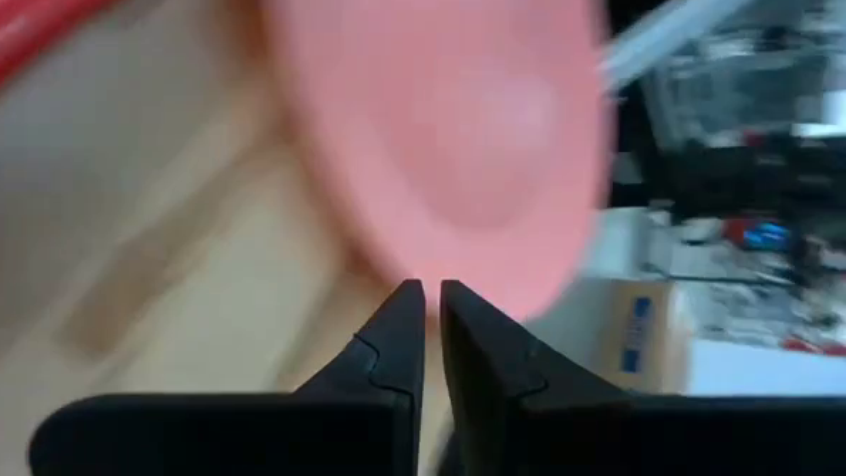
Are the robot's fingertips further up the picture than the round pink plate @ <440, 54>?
No.
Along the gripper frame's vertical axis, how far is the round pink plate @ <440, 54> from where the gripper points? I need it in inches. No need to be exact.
Go 2in up.
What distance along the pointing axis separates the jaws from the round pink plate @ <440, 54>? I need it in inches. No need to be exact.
I'd say 4in.
